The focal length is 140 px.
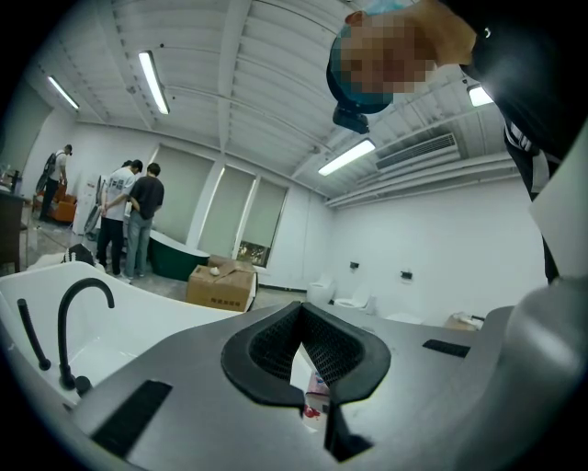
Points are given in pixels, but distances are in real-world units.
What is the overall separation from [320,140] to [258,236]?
92.42 inches

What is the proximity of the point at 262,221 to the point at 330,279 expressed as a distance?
2043 millimetres

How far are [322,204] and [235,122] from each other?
9.221ft

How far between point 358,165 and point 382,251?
171.4cm

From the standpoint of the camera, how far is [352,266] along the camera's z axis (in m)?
2.827

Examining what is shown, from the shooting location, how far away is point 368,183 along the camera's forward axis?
255.1cm

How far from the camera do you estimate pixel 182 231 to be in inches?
95.29

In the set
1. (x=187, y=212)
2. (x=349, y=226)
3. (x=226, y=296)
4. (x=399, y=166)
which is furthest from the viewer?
(x=349, y=226)

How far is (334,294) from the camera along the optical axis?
307.6cm

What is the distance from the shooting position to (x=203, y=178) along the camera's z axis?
2617 millimetres

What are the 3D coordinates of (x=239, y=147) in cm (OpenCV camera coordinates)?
(-125.7, -191.5, 261.6)

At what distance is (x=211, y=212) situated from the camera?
106.60 inches

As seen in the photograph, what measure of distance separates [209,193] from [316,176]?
243.8 centimetres

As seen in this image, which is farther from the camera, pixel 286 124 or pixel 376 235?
pixel 376 235

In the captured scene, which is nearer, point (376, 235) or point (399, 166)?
point (399, 166)

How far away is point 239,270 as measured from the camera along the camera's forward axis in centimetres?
159.0

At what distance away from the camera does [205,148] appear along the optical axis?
255.9 centimetres

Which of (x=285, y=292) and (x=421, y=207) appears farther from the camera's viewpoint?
(x=285, y=292)

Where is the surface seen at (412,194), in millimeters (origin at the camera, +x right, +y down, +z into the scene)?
(2084, -735, 2037)

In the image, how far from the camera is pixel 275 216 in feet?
10.943

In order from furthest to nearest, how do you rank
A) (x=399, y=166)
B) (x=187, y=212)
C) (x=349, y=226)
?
1. (x=349, y=226)
2. (x=187, y=212)
3. (x=399, y=166)

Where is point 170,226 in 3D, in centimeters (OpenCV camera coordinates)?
(-263.9, -17.4, 230.8)

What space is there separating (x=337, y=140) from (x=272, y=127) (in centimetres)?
111.7
